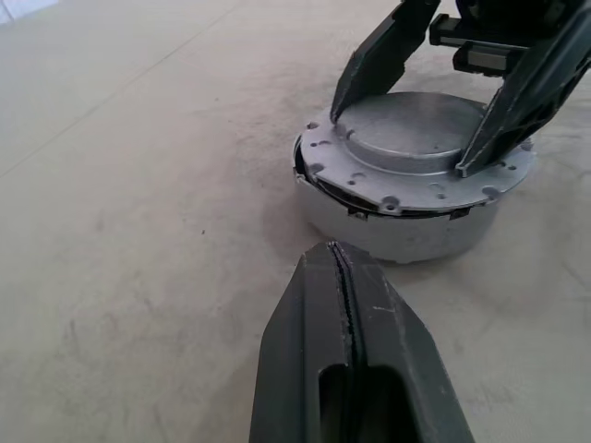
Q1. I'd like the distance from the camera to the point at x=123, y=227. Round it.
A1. approximately 17 centimetres

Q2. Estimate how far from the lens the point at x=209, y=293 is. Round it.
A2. approximately 14 centimetres

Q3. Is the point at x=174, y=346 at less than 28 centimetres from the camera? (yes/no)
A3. yes

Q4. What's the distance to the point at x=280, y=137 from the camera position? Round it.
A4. approximately 21 centimetres

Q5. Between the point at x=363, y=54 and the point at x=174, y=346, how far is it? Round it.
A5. approximately 14 centimetres

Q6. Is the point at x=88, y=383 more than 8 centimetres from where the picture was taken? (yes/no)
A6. yes

